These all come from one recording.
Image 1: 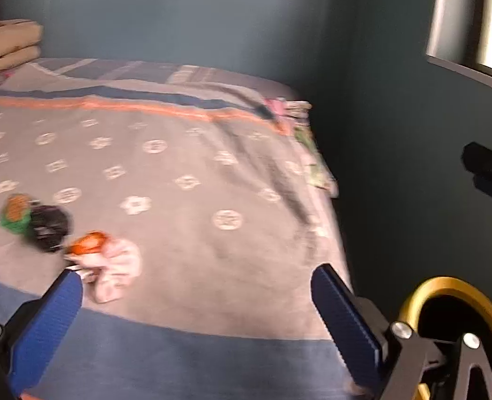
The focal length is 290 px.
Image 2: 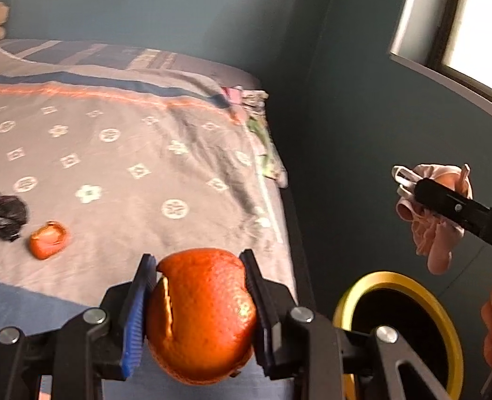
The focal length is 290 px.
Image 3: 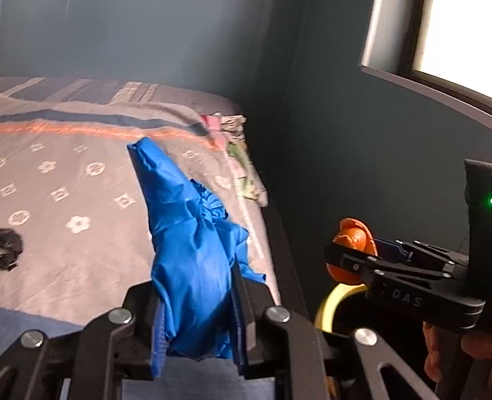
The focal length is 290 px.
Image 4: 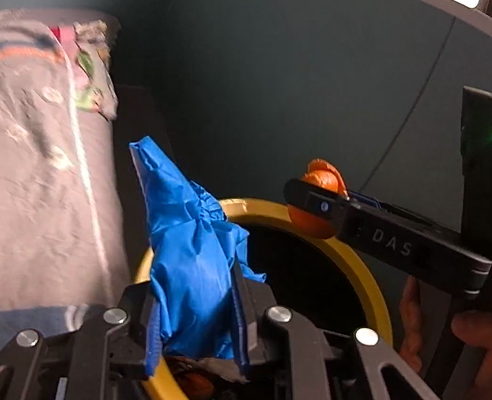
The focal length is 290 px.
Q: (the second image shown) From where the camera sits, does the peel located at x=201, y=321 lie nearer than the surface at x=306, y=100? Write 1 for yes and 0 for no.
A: 1
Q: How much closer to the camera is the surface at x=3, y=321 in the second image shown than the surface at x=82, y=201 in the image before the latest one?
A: 11.8 in.
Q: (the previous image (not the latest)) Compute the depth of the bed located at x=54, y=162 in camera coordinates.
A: 23.7 in.
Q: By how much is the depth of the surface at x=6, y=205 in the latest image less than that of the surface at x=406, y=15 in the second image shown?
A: 18.3 in.
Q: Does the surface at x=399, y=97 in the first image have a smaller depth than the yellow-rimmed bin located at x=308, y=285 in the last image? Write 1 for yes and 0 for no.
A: 0
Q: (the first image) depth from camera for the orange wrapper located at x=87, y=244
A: 13.3 in.
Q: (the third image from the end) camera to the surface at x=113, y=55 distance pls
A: 48.5 in.
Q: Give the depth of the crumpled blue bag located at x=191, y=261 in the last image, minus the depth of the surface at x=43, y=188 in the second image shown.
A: -13.0 in.
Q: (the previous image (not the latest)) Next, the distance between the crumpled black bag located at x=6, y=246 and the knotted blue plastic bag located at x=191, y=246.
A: 16.1 in.
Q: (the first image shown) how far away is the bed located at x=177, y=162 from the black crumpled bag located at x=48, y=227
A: 12.3 in.
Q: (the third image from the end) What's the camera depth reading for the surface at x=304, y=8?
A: 54.9 in.
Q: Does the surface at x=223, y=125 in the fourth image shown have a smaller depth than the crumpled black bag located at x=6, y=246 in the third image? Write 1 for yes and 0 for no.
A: 0
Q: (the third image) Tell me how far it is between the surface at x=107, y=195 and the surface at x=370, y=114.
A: 31.8 in.
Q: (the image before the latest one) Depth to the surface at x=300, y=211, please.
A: 51.4 in.
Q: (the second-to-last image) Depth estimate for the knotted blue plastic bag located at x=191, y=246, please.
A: 3.9 in.
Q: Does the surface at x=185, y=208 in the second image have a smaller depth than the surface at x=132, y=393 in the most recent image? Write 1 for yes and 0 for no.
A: 0
